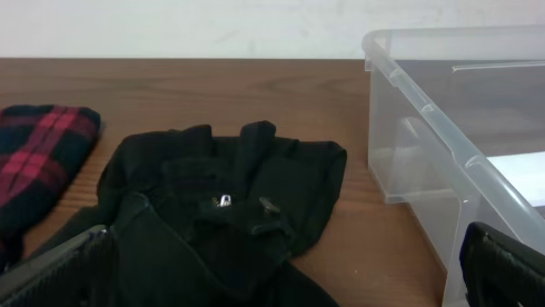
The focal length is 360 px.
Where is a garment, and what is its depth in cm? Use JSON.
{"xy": [205, 249], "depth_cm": 20.6}
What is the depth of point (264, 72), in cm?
56.1
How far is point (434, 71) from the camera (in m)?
0.33
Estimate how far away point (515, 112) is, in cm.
36.3
